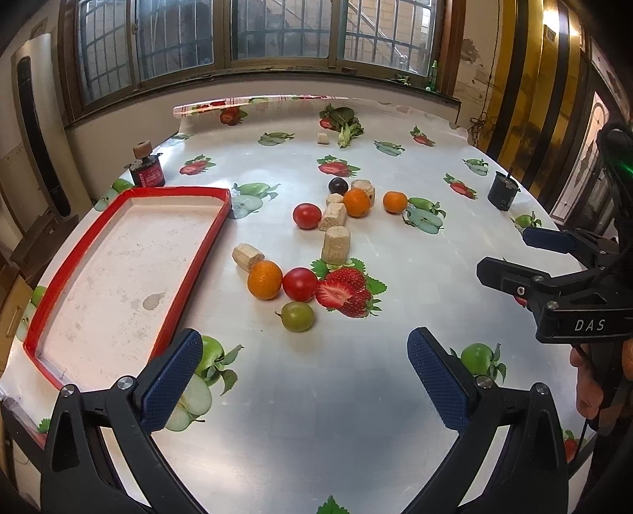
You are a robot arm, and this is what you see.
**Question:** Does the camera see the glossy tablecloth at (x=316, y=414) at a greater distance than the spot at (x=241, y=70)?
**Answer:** Nope.

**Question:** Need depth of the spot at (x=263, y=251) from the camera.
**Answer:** Approx. 27.1 cm.

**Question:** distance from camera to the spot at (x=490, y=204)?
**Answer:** Approx. 38.8 cm.

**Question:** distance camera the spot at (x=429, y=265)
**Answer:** Approx. 26.6 cm.

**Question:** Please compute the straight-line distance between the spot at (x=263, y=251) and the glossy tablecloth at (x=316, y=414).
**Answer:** Approx. 17.9 cm.

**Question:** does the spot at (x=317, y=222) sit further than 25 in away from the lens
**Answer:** Nope.

